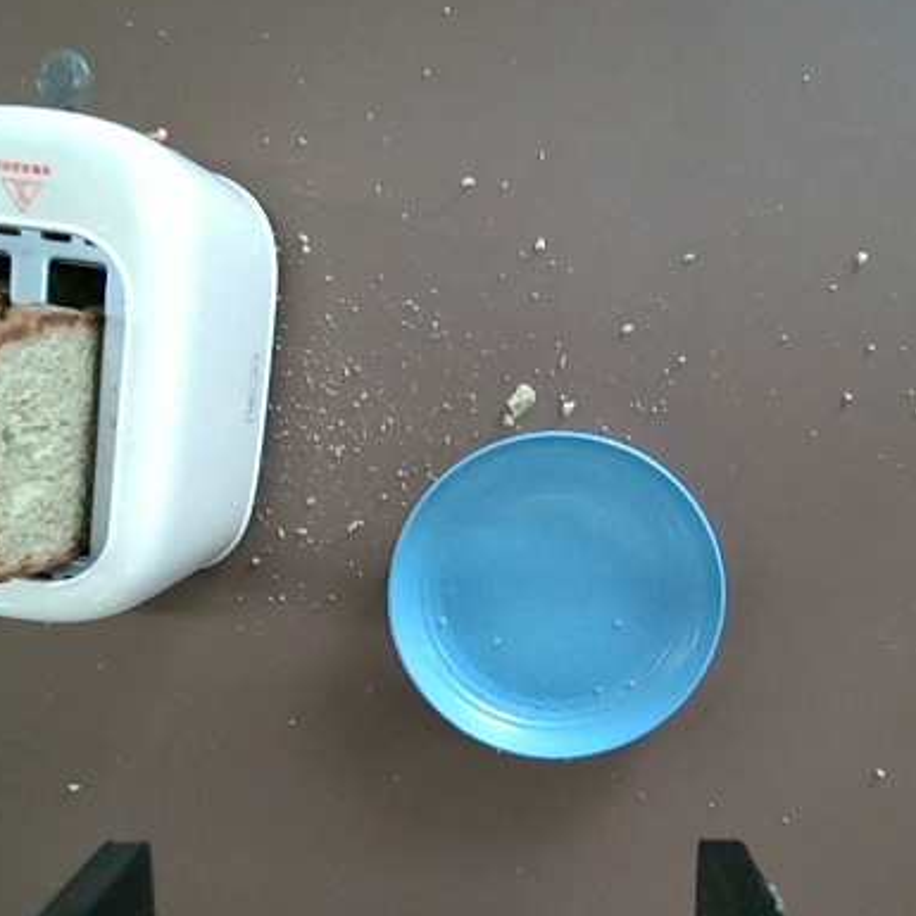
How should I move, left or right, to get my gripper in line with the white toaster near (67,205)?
Should be left.
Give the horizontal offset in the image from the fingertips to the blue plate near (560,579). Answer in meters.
Roughly 0.05 m right.
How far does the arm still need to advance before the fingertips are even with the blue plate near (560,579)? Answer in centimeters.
Looks like 40 cm.
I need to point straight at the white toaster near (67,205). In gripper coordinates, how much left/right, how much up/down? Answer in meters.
It's 0.16 m left and 0.17 m up.
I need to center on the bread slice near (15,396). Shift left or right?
Hmm, left.
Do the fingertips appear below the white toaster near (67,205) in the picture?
Yes.
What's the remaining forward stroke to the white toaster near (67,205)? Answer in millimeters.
Around 230 mm to go.
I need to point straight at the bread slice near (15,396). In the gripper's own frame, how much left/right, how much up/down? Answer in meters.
It's 0.17 m left and 0.09 m up.
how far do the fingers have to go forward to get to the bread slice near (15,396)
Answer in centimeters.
19 cm forward.
